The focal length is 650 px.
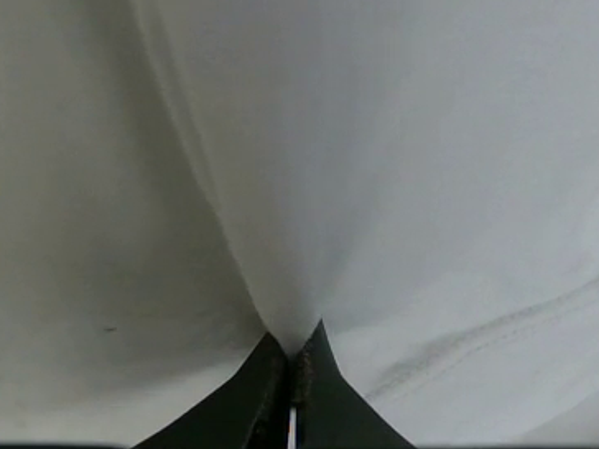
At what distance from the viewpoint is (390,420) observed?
0.200 m

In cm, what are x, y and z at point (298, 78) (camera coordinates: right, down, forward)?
(0.0, -2.5, 11.0)

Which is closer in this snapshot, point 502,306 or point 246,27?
point 246,27

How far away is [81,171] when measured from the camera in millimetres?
103

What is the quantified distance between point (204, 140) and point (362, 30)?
32 millimetres

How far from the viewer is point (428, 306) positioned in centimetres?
17.0

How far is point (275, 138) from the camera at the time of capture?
11.6cm

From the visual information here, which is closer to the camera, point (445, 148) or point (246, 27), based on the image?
point (246, 27)

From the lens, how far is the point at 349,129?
12.2 centimetres

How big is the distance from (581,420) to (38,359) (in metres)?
0.235

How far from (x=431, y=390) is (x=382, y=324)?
47 mm

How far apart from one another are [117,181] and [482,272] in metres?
0.103

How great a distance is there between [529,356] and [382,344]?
0.232ft

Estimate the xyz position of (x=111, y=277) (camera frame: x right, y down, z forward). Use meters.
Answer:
(-0.034, 0.010, 0.119)

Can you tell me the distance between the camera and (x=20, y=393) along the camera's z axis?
0.128 meters

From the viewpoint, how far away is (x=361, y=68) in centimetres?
11.4

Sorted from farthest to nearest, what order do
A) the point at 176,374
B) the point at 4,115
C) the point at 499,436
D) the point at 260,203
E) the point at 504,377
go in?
the point at 499,436 > the point at 504,377 > the point at 176,374 > the point at 260,203 > the point at 4,115

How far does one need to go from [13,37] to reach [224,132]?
35 mm

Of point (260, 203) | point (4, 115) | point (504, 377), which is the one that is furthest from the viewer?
point (504, 377)

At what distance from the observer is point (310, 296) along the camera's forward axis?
146 mm

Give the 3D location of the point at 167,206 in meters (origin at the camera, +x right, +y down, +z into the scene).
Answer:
(-0.023, -0.003, 0.114)

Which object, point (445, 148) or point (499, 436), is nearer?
point (445, 148)

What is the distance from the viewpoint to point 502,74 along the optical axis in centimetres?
13.0
